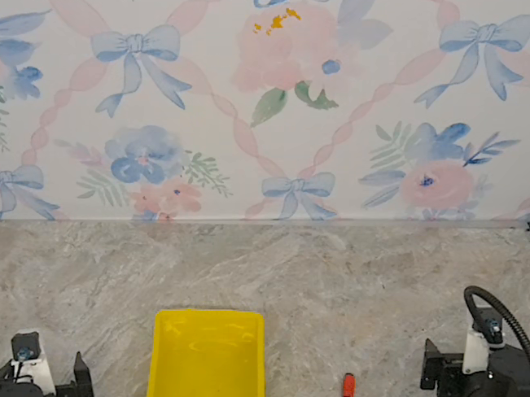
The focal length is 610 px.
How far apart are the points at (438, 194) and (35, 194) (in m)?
0.802
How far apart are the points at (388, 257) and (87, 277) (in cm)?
57.7
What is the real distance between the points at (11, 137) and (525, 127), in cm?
92.3
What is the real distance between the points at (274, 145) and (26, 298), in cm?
53.4
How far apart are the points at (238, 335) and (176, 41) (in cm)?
49.4
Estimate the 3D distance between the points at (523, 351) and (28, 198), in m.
0.943
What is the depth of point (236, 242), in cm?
120.0
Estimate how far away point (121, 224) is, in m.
1.228
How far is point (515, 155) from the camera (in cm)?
112.9
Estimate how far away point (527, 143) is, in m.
1.111
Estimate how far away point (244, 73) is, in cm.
101.3
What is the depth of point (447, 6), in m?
0.925
